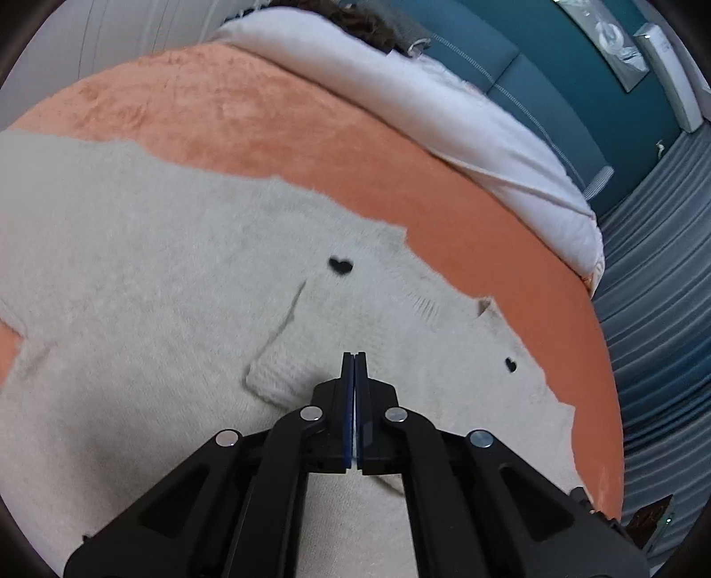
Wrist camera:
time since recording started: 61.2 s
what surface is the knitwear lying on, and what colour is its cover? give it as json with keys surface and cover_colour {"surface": "bed", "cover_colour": "orange"}
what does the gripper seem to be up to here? folding a piece of clothing
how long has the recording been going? 61.2 s
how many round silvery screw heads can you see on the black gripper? there are four of them.
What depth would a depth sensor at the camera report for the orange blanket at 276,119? Roughly 31.8 centimetres
